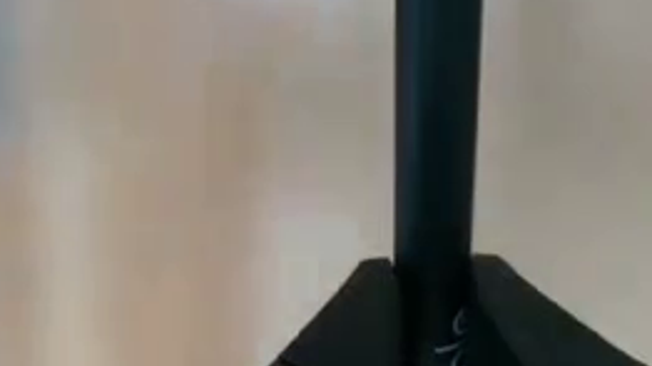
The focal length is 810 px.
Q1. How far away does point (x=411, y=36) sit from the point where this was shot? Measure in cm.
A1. 8.7 centimeters

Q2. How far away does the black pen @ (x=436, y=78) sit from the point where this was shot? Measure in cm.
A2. 8.7 centimeters

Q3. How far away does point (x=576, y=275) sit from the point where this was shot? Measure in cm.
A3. 14.1 centimeters

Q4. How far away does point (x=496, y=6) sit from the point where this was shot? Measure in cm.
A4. 13.0 centimeters

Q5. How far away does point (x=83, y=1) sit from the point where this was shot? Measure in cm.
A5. 14.8 centimeters

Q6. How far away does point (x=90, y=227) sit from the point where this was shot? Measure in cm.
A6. 16.4 centimeters

